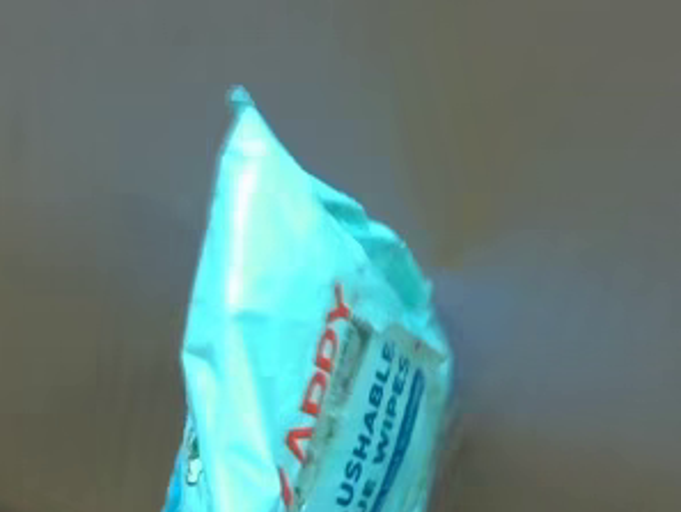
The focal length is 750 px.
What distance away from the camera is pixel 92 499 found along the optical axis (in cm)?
26.0

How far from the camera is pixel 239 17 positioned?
0.559 feet

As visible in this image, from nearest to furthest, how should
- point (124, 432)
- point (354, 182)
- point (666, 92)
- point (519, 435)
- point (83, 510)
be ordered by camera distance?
point (666, 92) < point (354, 182) < point (519, 435) < point (124, 432) < point (83, 510)

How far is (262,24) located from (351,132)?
0.032m

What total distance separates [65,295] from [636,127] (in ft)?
0.518

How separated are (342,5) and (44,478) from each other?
0.200 meters

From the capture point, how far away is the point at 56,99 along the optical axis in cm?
18.8

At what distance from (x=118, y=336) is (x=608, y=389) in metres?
0.139

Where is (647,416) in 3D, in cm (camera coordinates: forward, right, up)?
(20.0, 7.8, -4.2)

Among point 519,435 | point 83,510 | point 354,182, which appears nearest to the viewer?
point 354,182

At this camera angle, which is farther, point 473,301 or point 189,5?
point 473,301

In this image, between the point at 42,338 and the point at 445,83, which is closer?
the point at 445,83

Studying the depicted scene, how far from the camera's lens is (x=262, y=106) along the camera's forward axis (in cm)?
17.9

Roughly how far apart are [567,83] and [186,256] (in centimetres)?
10.3

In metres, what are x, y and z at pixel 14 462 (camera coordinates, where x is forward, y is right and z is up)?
(0.260, -0.122, -0.077)

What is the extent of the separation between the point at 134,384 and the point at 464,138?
127mm

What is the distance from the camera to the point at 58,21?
178mm

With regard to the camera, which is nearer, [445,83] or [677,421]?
[445,83]

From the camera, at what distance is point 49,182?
0.200 metres

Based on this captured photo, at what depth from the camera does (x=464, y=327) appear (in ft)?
0.649

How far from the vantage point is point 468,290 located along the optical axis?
192mm

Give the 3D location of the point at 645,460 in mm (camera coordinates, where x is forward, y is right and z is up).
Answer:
(207, 80, -55)

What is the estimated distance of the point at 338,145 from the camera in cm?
18.0
